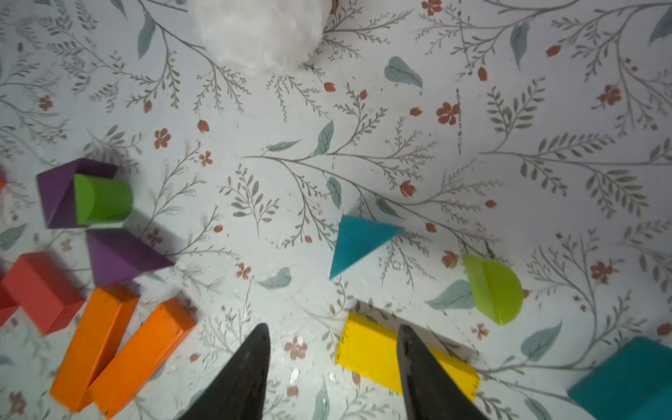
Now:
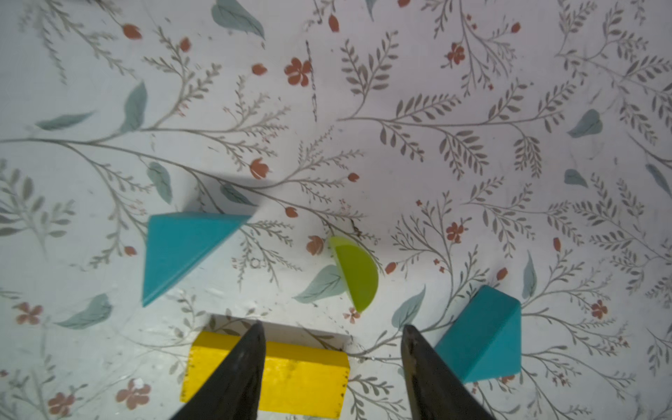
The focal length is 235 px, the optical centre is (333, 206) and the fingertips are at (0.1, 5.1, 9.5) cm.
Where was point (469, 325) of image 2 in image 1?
[617, 377]
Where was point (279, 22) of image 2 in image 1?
[435, 75]
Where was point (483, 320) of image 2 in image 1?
[641, 374]
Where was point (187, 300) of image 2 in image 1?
[341, 284]
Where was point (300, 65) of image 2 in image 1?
[450, 108]
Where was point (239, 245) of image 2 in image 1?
[386, 248]
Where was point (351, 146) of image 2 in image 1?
[491, 176]
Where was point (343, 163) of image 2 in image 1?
[482, 190]
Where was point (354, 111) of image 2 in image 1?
[496, 146]
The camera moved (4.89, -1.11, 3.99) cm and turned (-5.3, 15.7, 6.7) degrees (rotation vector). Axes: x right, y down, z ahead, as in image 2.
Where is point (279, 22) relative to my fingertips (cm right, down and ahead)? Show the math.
Match in image 1: (435, 75)
Lens distortion: small
Corrected for the turn = (435, 75) rotated by (5.3, -15.7, -6.7) degrees = (352, 48)
Disparity in x = 352 − 279 = 73 px
Pixels from centre = 352 − 333 = 19 px
Depth = (focal length × move right − pixels from centre × move ahead) ÷ disparity = (235 × 4.89 − 19 × 3.99) ÷ 73 = (1149.15 − 75.81) ÷ 73 = 1073.34 ÷ 73 = 14.7 cm
Right of the camera ≈ -3.4 cm
Down from the camera ≈ -10.7 cm
Offset = (right, down, depth) − fingertips = (-3.4, -10.7, 14.7) − (0.1, 5.1, 9.5) = (-3.5, -15.8, 5.2) cm
Between the fingers? no
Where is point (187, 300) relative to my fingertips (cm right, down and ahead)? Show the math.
Match in image 1: (341, 284)
Lens distortion: small
Corrected for the turn = (341, 284) rotated by (5.3, -15.7, -6.7) degrees = (284, 264)
Disparity in x = 284 − 187 = 97 px
Pixels from centre = 284 − 333 = -49 px
Depth = (focal length × move right − pixels from centre × move ahead) ÷ disparity = (235 × 4.89 − (-49) × 3.99) ÷ 97 = (1149.15 − (-195.51)) ÷ 97 = 1344.66 ÷ 97 = 13.9 cm
Right of the camera ≈ -8.6 cm
Down from the camera ≈ 5.2 cm
Offset = (right, down, depth) − fingertips = (-8.6, 5.2, 13.9) − (0.1, 5.1, 9.5) = (-8.7, 0.1, 4.4) cm
Between the fingers? no
